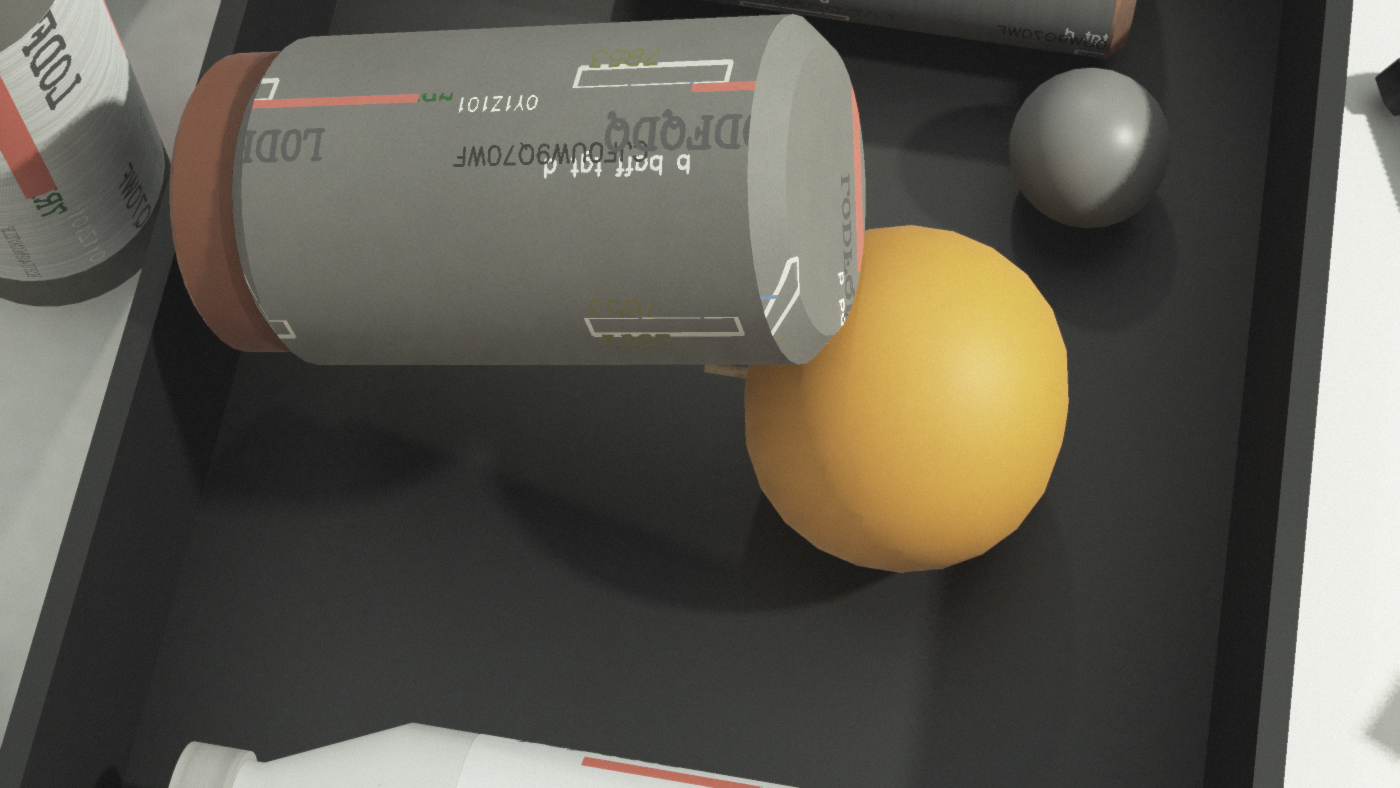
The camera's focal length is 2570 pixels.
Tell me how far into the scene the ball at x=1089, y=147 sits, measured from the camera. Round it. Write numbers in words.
Sixty-two centimetres.
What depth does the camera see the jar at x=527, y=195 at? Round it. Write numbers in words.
Fifty-two centimetres.
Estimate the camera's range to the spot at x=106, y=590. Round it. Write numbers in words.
Fifty-six centimetres.
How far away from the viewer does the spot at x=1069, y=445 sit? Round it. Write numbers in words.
Sixty-three centimetres.
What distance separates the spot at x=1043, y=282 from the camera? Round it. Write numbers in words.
Sixty-five centimetres.
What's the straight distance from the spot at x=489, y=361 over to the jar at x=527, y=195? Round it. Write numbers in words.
Five centimetres.
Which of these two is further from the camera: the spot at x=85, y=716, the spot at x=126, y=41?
The spot at x=126, y=41.
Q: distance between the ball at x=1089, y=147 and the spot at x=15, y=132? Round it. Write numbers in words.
Twenty-five centimetres.
